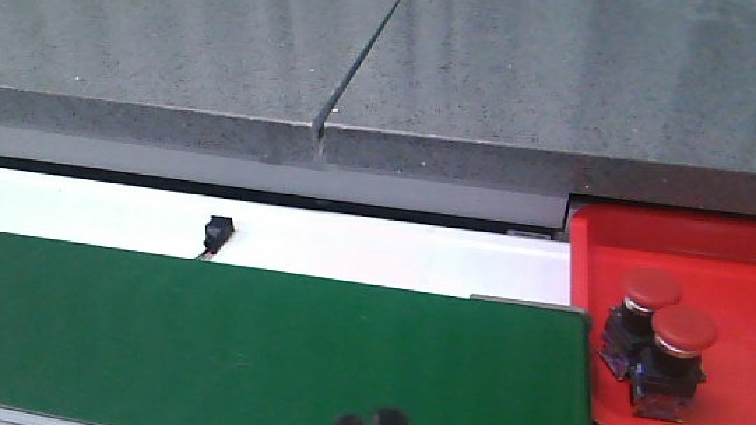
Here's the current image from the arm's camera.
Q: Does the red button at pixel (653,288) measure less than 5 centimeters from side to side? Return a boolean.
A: true
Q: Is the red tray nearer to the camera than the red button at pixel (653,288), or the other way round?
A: the red button
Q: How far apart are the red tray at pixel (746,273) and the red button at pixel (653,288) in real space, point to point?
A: 18.3 centimeters
